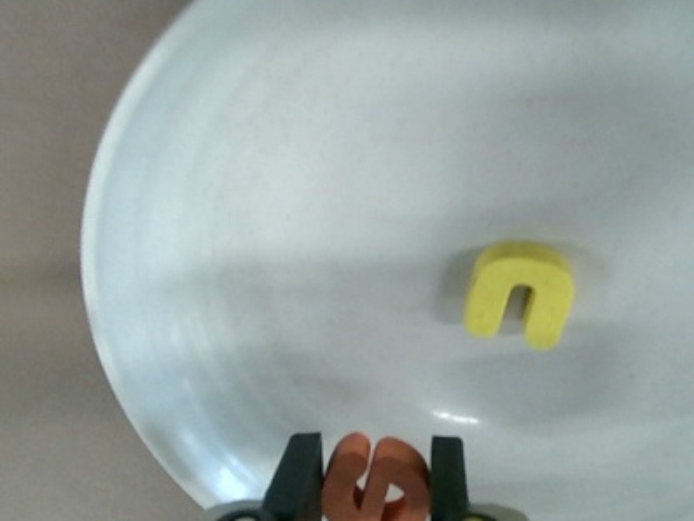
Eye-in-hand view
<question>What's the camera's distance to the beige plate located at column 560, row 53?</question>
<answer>12.7 centimeters</answer>
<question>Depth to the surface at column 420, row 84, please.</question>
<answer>13.7 centimeters</answer>
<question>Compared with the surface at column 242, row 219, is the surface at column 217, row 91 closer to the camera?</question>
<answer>yes</answer>
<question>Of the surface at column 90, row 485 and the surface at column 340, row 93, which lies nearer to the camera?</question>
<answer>the surface at column 340, row 93</answer>
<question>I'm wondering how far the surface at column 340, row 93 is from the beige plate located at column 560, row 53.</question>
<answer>4.5 centimeters</answer>
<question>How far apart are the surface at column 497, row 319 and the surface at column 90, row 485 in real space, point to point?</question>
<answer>15.9 centimeters</answer>
